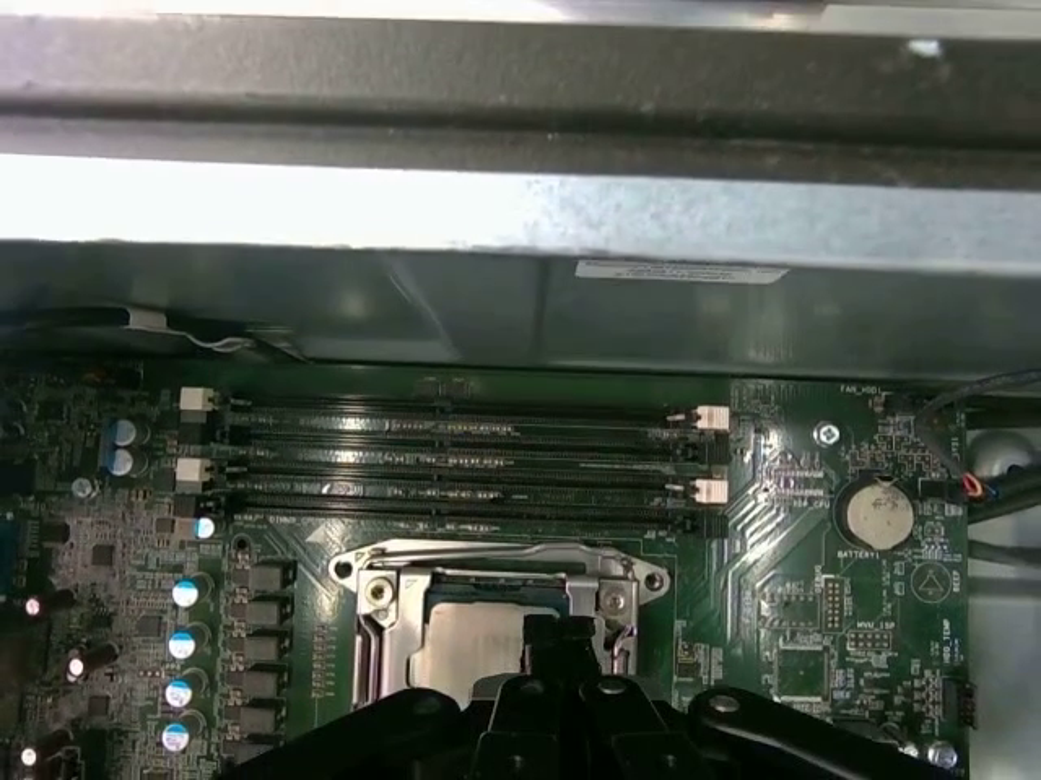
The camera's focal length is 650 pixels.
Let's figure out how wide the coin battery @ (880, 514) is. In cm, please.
Approximately 2.3 cm.
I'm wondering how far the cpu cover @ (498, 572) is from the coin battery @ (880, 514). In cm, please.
11.5 cm
